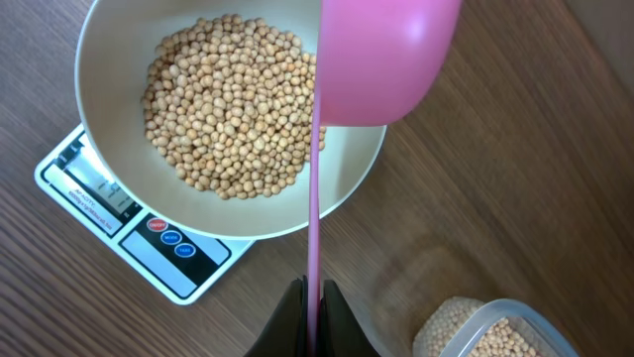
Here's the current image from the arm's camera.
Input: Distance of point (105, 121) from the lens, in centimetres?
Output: 17.1 centimeters.
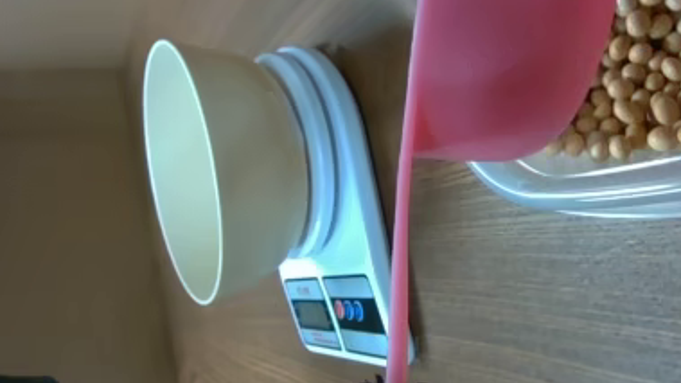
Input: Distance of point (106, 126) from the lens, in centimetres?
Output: 111.6 centimeters.
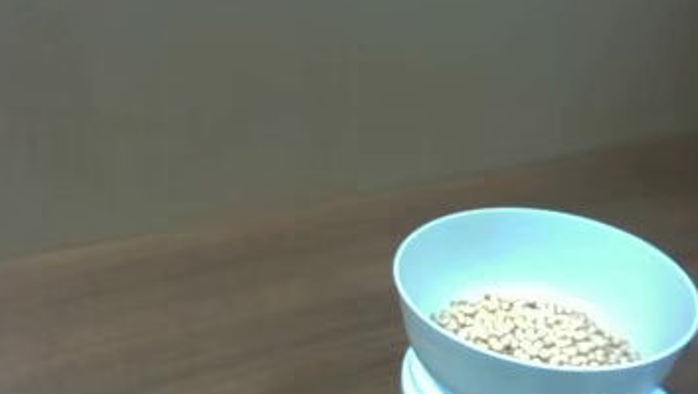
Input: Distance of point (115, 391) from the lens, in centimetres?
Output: 43.6 centimeters.
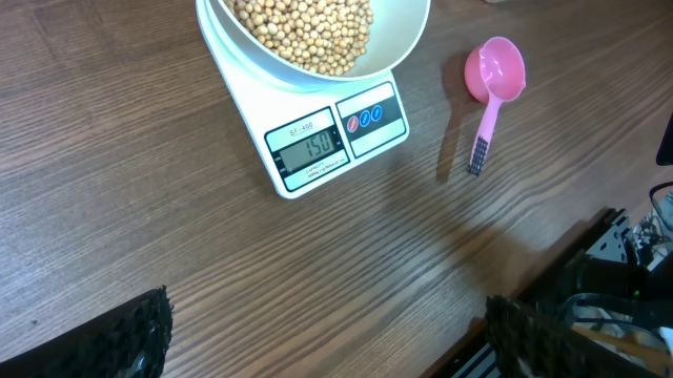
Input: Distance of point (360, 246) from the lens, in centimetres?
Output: 34.1 centimeters.
